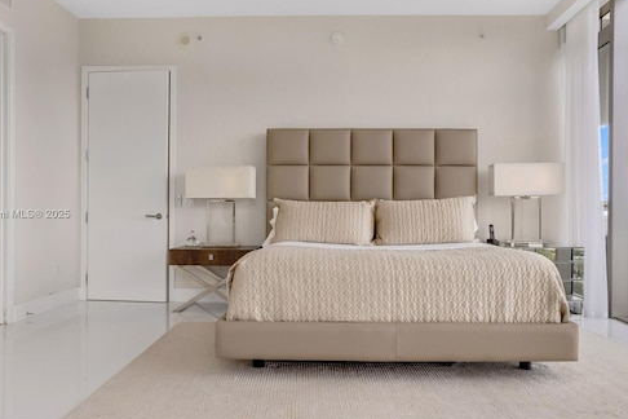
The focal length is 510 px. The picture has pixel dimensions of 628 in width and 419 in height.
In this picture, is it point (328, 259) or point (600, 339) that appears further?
point (600, 339)

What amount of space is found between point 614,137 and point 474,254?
2.21 meters

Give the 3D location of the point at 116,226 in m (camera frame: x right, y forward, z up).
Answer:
(-2.00, 5.19, -0.18)

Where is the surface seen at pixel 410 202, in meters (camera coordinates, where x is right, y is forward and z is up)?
(0.84, 4.43, 0.06)

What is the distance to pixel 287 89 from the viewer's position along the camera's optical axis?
16.8 ft

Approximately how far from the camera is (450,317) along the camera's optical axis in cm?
272

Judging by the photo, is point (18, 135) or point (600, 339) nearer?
point (600, 339)

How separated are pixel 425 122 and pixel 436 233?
1.38m

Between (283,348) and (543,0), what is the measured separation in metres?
4.03

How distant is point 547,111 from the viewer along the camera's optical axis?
5.03 m

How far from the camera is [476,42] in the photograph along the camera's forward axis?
16.6 feet

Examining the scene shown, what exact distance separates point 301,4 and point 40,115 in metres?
2.60

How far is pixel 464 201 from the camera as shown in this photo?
4.39 meters

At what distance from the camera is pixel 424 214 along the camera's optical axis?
426 centimetres

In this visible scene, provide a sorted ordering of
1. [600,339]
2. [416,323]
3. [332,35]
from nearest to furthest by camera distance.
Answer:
[416,323], [600,339], [332,35]

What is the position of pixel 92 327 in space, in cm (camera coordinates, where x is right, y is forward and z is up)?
(-176, 406, -94)

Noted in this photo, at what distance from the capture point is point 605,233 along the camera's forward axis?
4.31 m

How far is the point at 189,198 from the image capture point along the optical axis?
494 centimetres

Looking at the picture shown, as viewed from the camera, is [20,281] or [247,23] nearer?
[20,281]

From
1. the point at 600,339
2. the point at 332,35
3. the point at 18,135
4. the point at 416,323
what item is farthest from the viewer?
the point at 332,35

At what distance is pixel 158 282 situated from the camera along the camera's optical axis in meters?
5.16

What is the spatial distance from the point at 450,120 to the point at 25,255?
409 cm

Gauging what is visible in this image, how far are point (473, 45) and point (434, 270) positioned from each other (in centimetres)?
317
